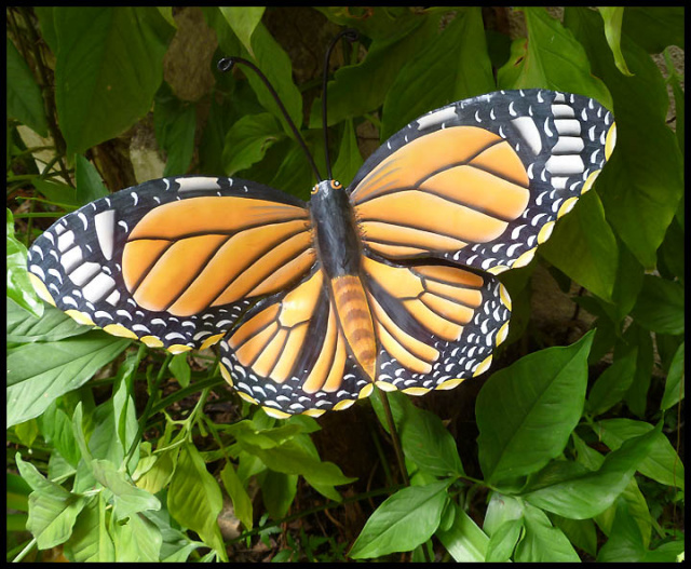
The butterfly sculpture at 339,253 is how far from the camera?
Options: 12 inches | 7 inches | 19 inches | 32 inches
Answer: 19 inches
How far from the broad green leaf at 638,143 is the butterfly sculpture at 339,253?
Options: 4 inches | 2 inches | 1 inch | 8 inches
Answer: 8 inches
